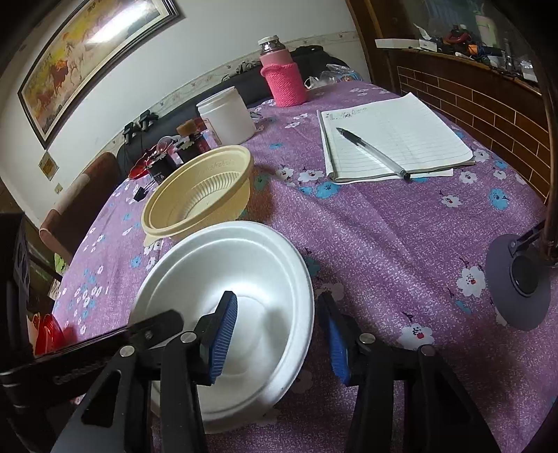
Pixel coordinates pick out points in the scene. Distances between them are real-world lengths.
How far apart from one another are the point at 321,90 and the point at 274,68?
0.170 meters

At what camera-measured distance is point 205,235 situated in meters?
0.151

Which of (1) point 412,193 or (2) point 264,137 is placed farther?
(2) point 264,137

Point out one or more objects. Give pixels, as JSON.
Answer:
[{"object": "red dish", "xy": [47, 333]}]

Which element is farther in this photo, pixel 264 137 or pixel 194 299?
pixel 264 137

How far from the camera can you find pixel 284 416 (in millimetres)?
94

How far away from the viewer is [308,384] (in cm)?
10.3

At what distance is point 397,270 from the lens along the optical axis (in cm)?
11.0

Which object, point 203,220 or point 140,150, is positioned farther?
point 140,150

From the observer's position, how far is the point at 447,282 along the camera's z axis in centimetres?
10.8

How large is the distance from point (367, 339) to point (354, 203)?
0.430 feet

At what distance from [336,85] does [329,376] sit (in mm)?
629

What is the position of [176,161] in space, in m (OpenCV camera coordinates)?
(-0.228, -0.184, 0.435)

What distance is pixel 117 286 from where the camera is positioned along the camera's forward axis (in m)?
0.234

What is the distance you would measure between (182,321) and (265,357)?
0.228 ft

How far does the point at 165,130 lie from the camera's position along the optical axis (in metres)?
1.218

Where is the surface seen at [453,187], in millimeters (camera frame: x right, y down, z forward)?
(171, -51, 148)

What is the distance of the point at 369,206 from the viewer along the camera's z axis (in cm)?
17.0
